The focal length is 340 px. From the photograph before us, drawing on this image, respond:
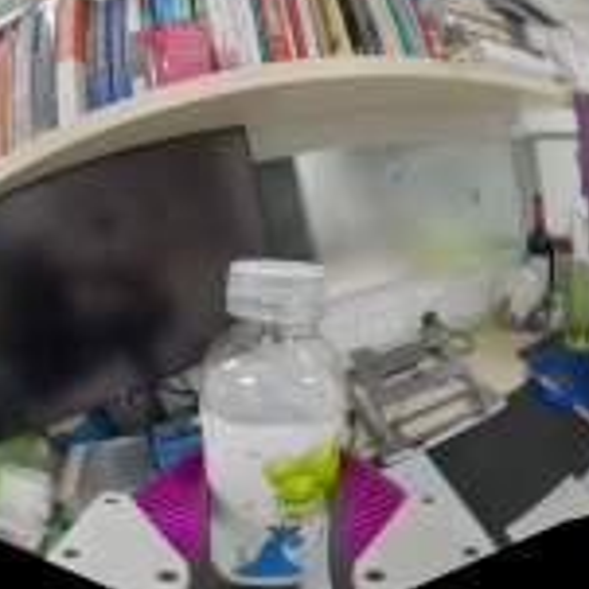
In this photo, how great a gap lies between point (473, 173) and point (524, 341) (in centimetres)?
35.4

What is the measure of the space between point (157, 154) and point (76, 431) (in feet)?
1.47

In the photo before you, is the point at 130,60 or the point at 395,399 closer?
the point at 130,60

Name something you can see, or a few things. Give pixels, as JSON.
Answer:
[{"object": "clear plastic water bottle", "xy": [271, 434]}]

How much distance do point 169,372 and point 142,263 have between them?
158 millimetres

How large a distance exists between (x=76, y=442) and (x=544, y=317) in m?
0.91

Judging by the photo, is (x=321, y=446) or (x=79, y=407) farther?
(x=79, y=407)

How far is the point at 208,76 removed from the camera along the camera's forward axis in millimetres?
259

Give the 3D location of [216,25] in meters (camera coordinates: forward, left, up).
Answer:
(0.263, 0.072, 0.284)

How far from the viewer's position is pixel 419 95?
40.4 centimetres

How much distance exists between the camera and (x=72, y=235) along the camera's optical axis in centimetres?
34.4

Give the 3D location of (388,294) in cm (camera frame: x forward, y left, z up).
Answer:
(59.9, -16.9, 0.1)

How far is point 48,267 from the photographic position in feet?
1.10

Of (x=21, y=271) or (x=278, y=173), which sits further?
(x=278, y=173)

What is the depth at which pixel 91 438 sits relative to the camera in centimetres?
45.8

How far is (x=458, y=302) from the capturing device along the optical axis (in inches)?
24.70

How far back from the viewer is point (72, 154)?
28.4 centimetres

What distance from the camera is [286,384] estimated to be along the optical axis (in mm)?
97
